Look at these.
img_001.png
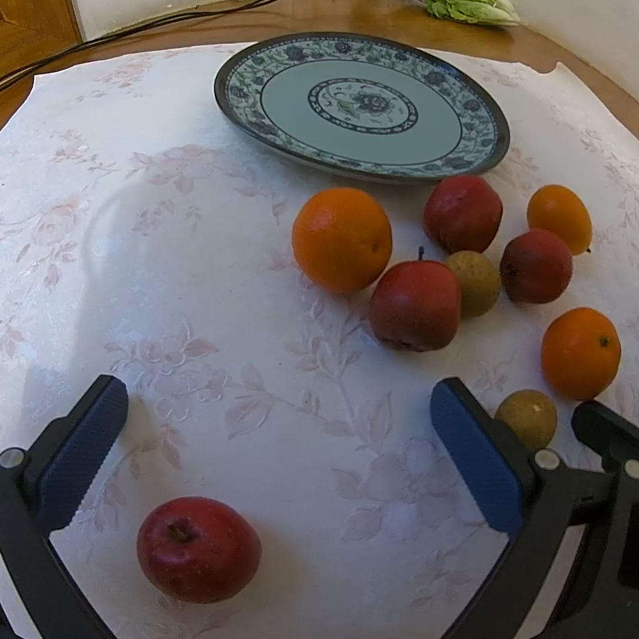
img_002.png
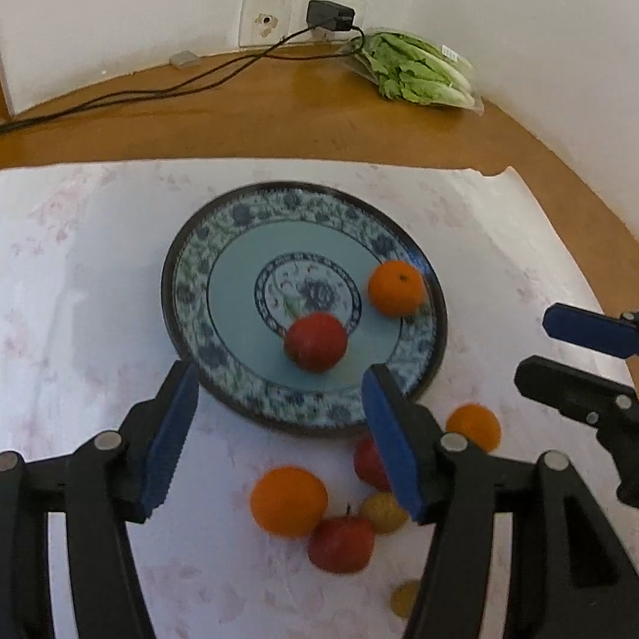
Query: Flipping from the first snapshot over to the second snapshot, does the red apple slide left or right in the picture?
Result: left
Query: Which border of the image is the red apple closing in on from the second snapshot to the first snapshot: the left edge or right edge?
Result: right edge
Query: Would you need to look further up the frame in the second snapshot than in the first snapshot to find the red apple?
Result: no
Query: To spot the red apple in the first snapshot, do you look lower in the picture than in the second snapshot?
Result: no
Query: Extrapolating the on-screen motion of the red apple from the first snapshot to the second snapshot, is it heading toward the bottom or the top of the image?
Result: the bottom
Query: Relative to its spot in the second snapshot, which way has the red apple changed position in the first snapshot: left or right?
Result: right
